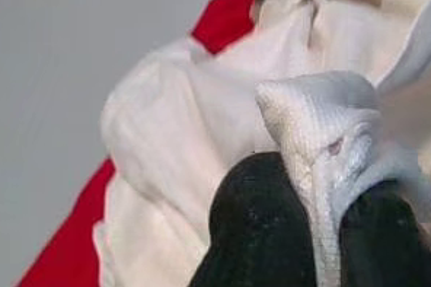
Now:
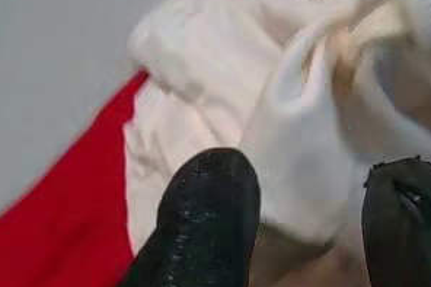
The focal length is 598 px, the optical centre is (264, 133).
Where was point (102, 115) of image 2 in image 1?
[80, 203]
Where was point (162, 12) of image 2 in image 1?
[129, 87]
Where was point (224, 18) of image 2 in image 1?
[183, 101]
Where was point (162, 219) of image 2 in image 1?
on the gripper
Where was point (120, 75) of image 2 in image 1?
[101, 151]
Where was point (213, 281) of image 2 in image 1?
on the gripper
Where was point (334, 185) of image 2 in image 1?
out of view
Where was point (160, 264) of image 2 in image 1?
on the gripper
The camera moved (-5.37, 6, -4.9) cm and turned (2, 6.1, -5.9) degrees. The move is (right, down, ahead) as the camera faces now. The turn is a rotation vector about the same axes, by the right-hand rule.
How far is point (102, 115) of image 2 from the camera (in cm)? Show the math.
Same point in image 1: (80, 203)
Lens distortion: small
Corrected for the turn = (80, 203) rotated by (-2, -6.1, 5.9) degrees = (-1, 204)
Disparity in x = -1 - 102 = -103 px
Pixels from centre = -1 - 264 = -265 px
Depth = (focal length * move right - pixels from centre * move ahead) / disparity = (598 * (-5.37) - (-265) * (-4.9)) / (-103) = (-3211.26 - 1298.5) / (-103) = -4509.76 / (-103) = 43.8 cm
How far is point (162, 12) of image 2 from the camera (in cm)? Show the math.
Same point in image 1: (129, 87)
Lens distortion: small
Corrected for the turn = (129, 87) rotated by (-2, -6.1, 5.9) degrees = (65, 90)
Disparity in x = 65 - 162 = -97 px
Pixels from centre = 65 - 264 = -199 px
Depth = (focal length * move right - pixels from centre * move ahead) / disparity = (598 * (-5.37) - (-199) * (-4.9)) / (-97) = (-3211.26 - 975.1) / (-97) = -4186.36 / (-97) = 43.2 cm
